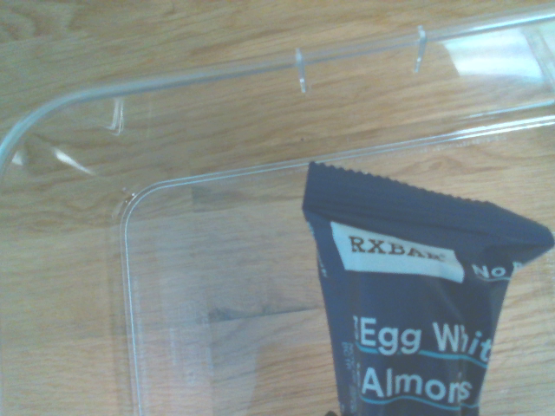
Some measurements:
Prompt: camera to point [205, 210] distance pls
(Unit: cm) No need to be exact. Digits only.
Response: 25

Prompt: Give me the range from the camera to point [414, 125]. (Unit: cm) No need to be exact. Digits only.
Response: 24

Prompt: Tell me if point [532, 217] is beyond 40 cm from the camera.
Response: No.

